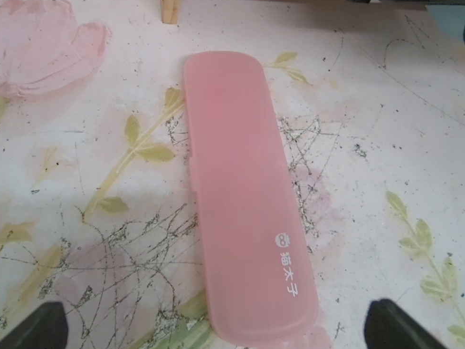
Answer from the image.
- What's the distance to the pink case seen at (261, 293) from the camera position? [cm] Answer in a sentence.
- In this image, the depth of the pink case seen at (261, 293) is roughly 20.8 centimeters.
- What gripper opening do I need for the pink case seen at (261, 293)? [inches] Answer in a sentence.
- For the pink case seen at (261, 293), the width is 3.0 inches.
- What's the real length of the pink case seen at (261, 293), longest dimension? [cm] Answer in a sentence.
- Lengthwise, the pink case seen at (261, 293) comes in at around 21.3 centimeters.
